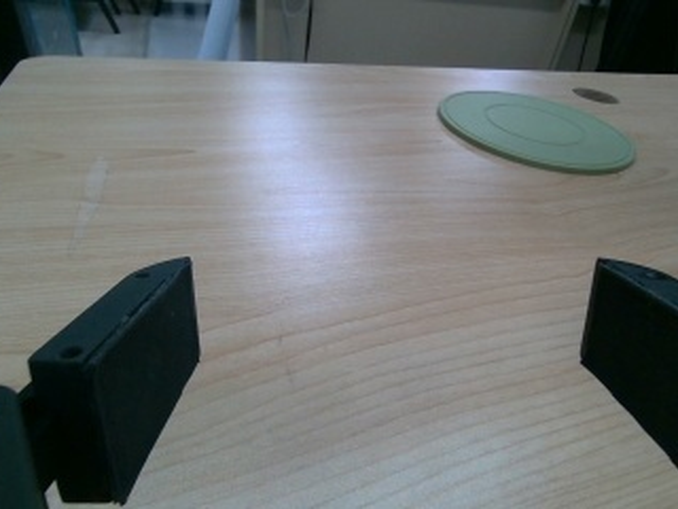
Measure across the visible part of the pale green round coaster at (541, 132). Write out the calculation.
Physical span ≈ 15.5 cm
Opposite edges: (442, 105), (634, 158)
Span in pixels = √((634 - 442)² + (158 - 105)²) = 199 px
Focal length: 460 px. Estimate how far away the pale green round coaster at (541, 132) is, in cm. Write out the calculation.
Depth = focal length × physical span / span in pixels = 460 × 15.5 / 199 = 35.8 cm
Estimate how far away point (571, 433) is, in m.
0.157
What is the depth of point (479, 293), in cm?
20.9
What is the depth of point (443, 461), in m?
0.144
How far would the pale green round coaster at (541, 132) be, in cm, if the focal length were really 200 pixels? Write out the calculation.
Depth = focal length × physical span / span in pixels = 200 × 15.5 / 199 = 15.6 cm
